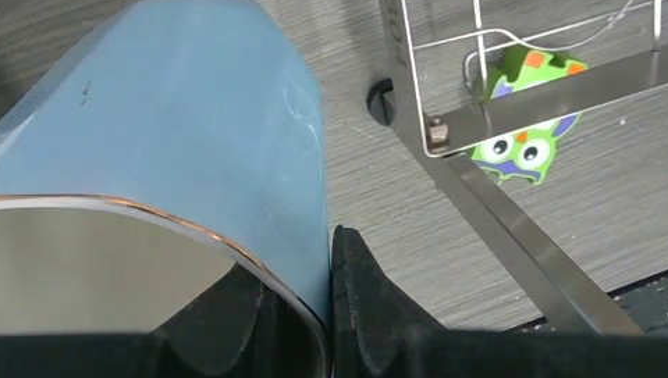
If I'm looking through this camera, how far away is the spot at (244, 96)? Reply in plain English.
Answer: Relative to the camera, the spot at (244, 96) sits at a depth of 12.9 centimetres.
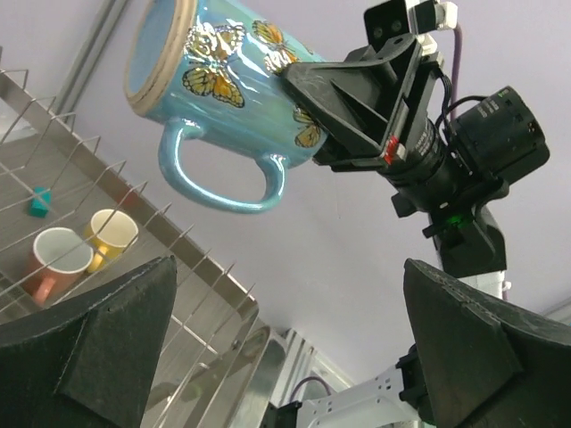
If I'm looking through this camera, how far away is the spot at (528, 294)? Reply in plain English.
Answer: Relative to the camera, the spot at (528, 294) sits at a depth of 72.7 centimetres.
